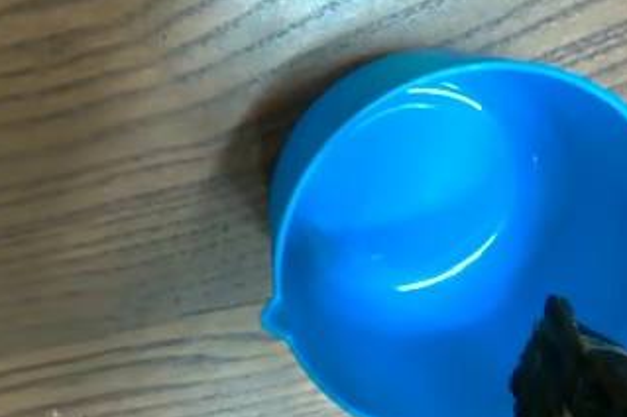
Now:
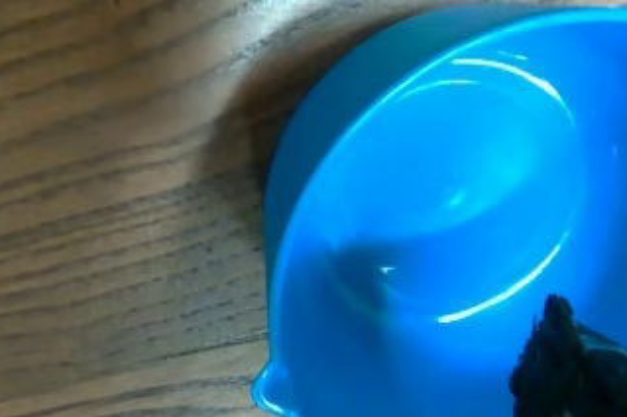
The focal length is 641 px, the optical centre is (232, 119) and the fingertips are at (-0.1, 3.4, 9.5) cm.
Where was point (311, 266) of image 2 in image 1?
[304, 245]
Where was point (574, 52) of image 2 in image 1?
[499, 90]
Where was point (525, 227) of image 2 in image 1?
[469, 218]
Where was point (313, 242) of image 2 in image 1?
[306, 227]
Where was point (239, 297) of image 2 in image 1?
[247, 268]
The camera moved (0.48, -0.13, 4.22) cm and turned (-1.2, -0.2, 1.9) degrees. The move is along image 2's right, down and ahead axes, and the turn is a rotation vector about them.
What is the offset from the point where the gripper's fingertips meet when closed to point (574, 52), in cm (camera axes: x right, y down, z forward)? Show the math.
Same point in image 1: (499, 90)
Lens distortion: small
With the camera's turn undone = (499, 90) rotated by (1.2, 0.2, -1.9) degrees = (501, 68)
Shift in x = 501 - 574 = -73 px
Pixels from centre = 501 - 232 = 269 px
Depth = (focal length * move right - pixels from centre * move ahead) / shift = (641 * 0.48 - 269 * 4.22) / (-73) = (307.68 - 1135.18) / (-73) = -827.5 / (-73) = 11.3 cm
Right of the camera = (x - centre x) * depth / focal length = (574 - 232) * 11.3 / 641 = 6.0 cm
Down from the camera = (y - centre y) * depth / focal length = (52 - 119) * 11.3 / 641 = -1.2 cm
From the fingertips = (right, down, depth) - fingertips = (6.0, -1.2, 11.3) - (-0.1, 3.4, 9.5) = (6.1, -4.6, 1.8) cm
Between the fingers? no
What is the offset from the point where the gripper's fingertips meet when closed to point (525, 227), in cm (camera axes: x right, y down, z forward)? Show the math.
Same point in image 1: (469, 218)
Lens distortion: small
With the camera's turn undone = (469, 218) rotated by (1.2, 0.2, -1.9) degrees = (474, 196)
Shift in x = 474 - 525 = -51 px
Pixels from centre = 474 - 232 = 242 px
Depth = (focal length * move right - pixels from centre * move ahead) / shift = (641 * 0.48 - 242 * 4.22) / (-51) = (307.68 - 1021.24) / (-51) = -713.56 / (-51) = 14.0 cm
Right of the camera = (x - centre x) * depth / focal length = (525 - 232) * 14.0 / 641 = 6.4 cm
Down from the camera = (y - centre y) * depth / focal length = (227 - 119) * 14.0 / 641 = 2.4 cm
From the fingertips = (right, down, depth) - fingertips = (6.4, 2.4, 14.0) - (-0.1, 3.4, 9.5) = (6.5, -1.0, 4.5) cm
Between the fingers? no
